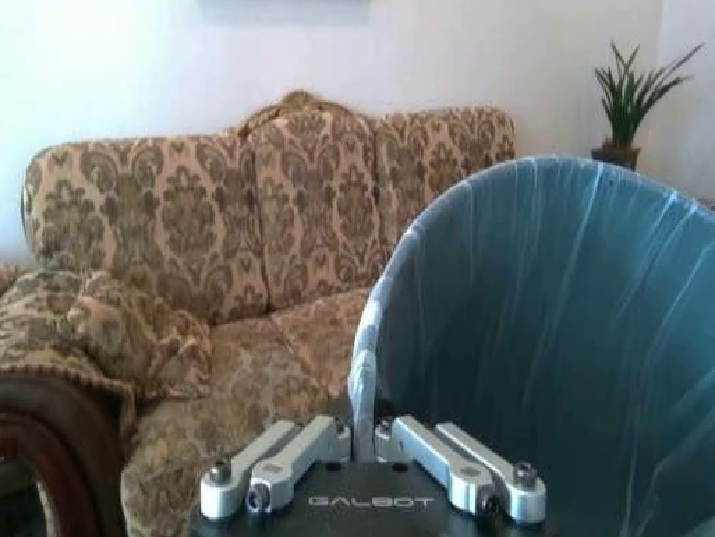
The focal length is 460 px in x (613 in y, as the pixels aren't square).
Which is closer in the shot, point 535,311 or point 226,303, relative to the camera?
point 535,311

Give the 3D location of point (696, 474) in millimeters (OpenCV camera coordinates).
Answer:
(186, 85, 259)

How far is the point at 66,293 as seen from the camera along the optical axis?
1.212 m

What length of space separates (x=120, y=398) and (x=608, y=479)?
3.594 ft

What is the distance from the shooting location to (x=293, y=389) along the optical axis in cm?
124.8

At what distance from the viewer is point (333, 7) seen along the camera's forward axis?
2032 mm

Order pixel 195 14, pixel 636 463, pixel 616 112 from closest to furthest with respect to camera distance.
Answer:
pixel 636 463 → pixel 195 14 → pixel 616 112

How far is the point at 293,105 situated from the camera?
190.0 centimetres

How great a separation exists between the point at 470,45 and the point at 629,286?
2359mm

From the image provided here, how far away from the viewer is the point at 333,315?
1.637 m

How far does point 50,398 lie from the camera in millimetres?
940

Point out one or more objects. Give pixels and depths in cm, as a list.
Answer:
- black trash bin (551, 338): 29.0 cm

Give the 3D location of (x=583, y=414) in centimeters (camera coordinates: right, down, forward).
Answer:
(14.2, 6.9, 29.4)

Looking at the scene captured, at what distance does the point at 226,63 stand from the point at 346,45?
56.4 centimetres

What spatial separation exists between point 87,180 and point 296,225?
2.409 feet

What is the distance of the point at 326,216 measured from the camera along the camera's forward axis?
1.827 meters

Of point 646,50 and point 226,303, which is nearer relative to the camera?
point 226,303

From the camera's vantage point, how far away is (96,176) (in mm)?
1434
